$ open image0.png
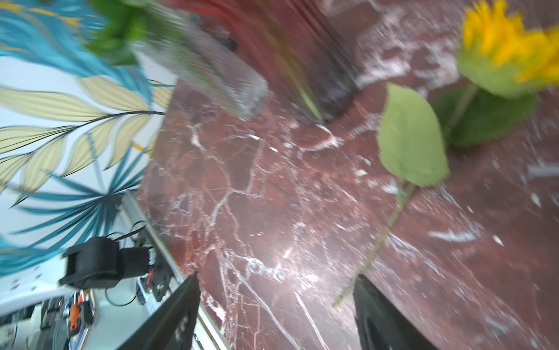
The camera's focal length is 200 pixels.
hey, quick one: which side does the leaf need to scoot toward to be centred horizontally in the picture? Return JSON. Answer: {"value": "left"}
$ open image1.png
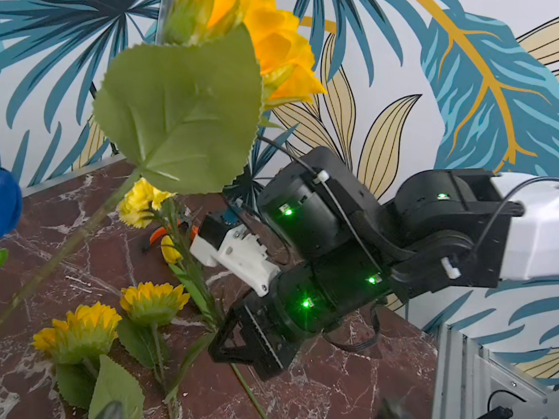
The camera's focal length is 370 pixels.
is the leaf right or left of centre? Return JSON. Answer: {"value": "left"}
